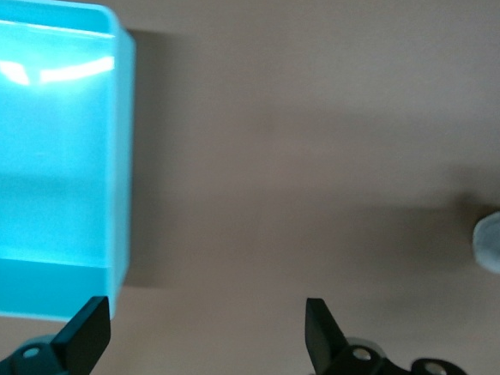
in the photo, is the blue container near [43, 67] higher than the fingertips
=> yes
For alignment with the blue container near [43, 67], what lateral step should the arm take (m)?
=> left 0.203
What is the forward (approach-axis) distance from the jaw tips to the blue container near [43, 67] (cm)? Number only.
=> 23.2
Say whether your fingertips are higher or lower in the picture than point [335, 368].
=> higher
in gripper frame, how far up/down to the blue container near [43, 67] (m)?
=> up 0.185
